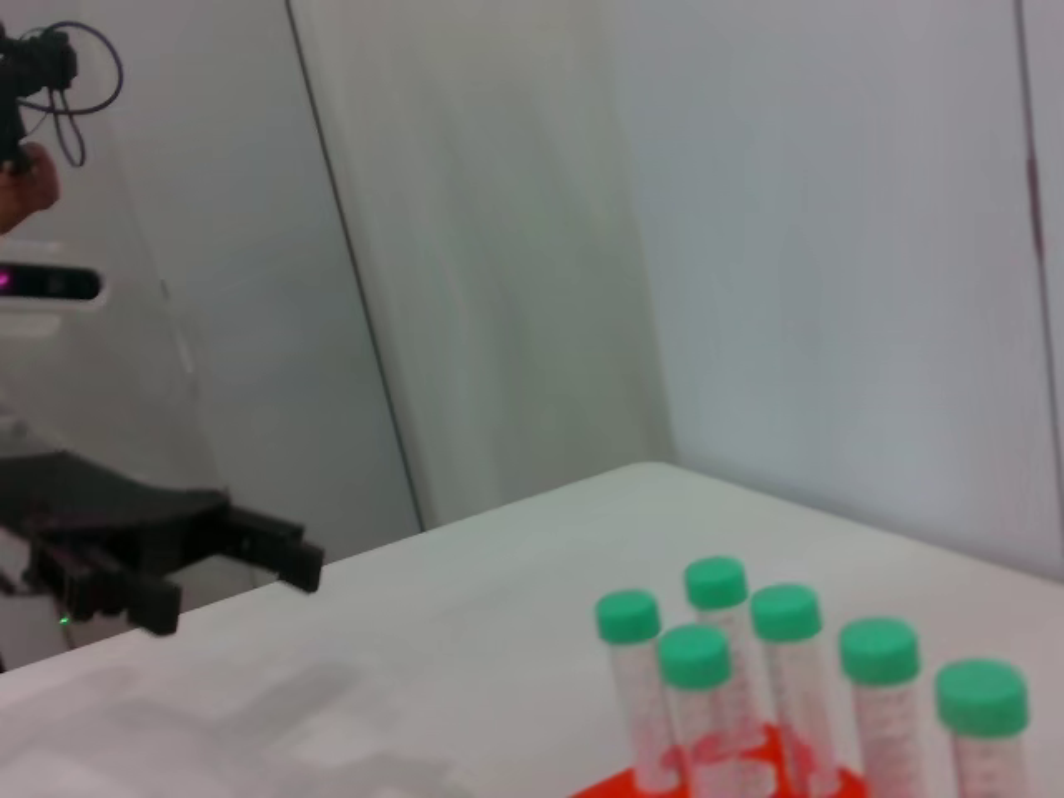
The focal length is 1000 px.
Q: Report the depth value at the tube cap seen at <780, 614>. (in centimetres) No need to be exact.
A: The camera is 31 cm from the tube cap seen at <780, 614>.
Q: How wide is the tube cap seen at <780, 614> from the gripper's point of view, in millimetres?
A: Looks like 20 mm.
